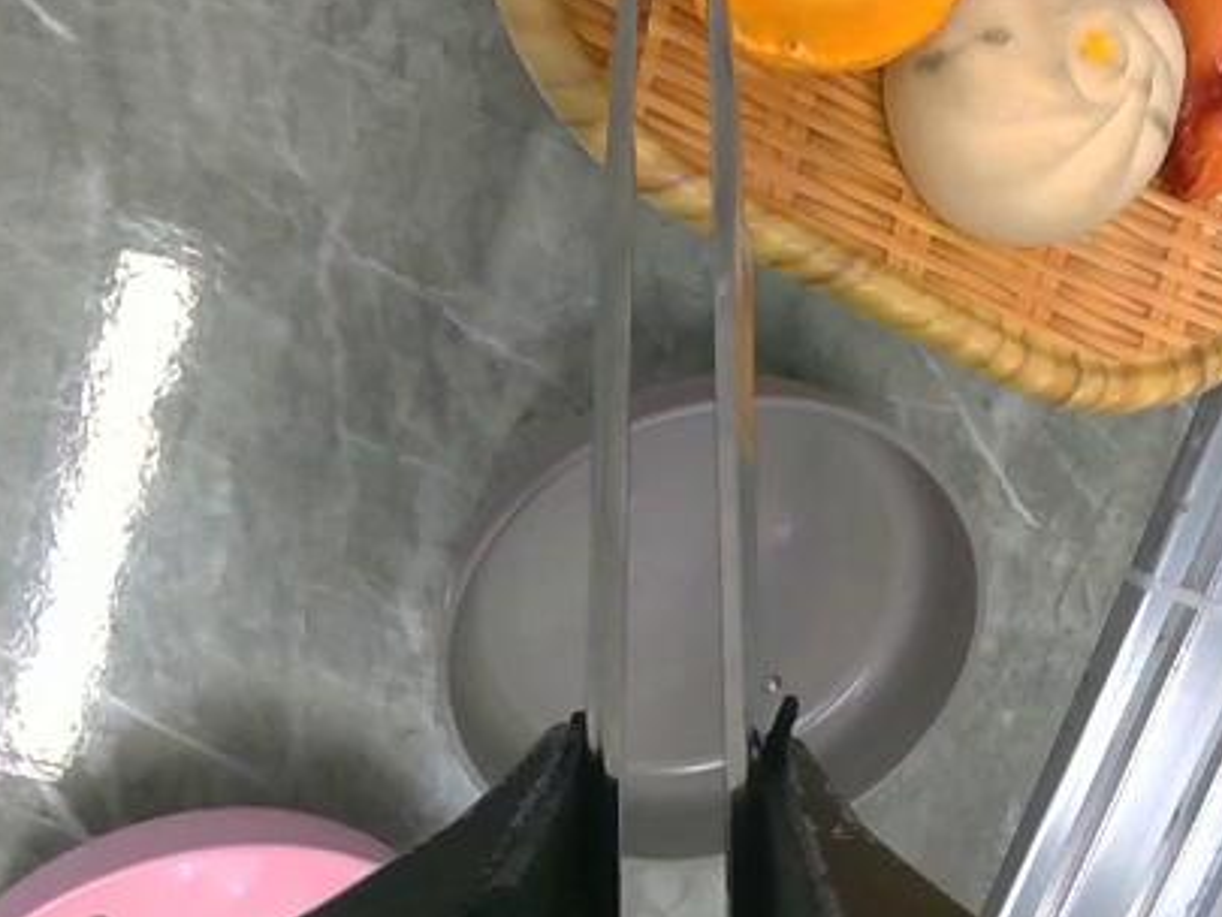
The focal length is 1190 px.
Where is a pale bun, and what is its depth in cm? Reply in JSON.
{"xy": [1036, 67], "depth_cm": 20.9}
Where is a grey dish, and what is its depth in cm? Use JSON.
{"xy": [870, 595], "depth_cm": 27.0}
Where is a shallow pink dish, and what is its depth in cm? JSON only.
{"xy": [164, 885], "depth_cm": 21.5}
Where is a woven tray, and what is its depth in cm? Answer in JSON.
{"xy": [1036, 309], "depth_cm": 24.8}
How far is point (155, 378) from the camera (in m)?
0.223
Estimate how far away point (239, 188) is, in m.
0.217
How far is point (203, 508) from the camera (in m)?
0.232
